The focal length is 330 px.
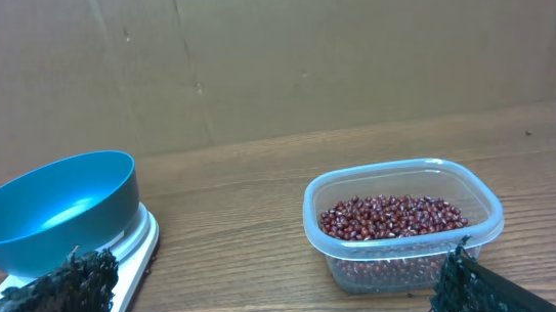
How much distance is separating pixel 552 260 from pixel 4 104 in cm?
84.5

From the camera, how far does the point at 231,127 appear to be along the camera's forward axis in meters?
0.629

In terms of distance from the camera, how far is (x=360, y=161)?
0.501 m

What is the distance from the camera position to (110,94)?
605mm

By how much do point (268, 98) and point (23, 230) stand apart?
0.400 meters

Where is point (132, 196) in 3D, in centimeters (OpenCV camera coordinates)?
(-15.6, 4.4, 35.9)

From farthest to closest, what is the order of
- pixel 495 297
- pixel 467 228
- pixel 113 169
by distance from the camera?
pixel 113 169, pixel 467 228, pixel 495 297

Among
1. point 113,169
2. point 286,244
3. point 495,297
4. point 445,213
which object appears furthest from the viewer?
point 113,169

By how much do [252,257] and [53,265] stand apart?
7.33 inches

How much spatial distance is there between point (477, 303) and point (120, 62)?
24.67 inches

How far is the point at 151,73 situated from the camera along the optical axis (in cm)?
58.4

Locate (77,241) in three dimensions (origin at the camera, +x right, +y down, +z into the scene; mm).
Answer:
(-185, 79, 307)

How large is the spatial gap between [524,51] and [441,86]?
0.142 meters

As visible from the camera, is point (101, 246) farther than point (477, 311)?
Yes

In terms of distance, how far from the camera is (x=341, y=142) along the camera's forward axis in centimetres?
56.9

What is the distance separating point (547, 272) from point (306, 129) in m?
0.415

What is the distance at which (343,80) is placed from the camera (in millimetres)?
583

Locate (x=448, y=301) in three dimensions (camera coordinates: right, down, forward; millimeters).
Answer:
(47, 40, 91)

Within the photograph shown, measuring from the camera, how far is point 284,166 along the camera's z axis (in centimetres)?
52.7

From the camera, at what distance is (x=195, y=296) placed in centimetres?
32.6

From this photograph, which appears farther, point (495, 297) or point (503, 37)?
point (503, 37)

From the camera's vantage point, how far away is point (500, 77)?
22.62 inches

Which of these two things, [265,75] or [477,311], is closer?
[477,311]
